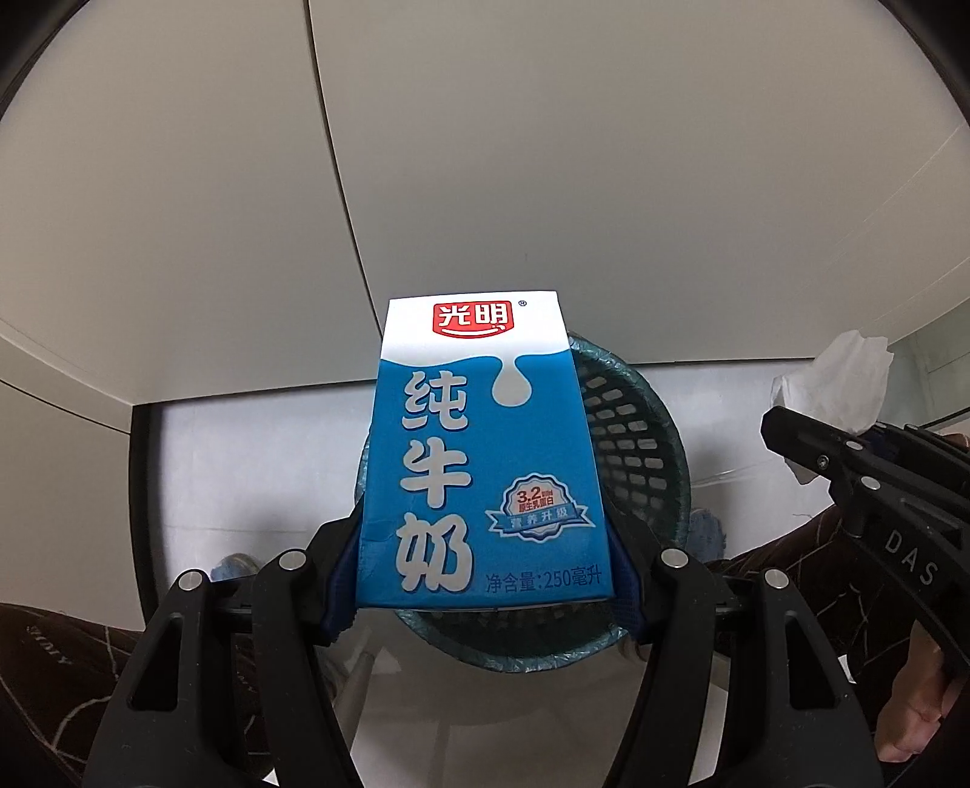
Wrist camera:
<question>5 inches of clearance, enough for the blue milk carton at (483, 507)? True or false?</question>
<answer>true</answer>
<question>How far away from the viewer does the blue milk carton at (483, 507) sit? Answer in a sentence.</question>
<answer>The blue milk carton at (483, 507) sits about 3.6 inches away.</answer>
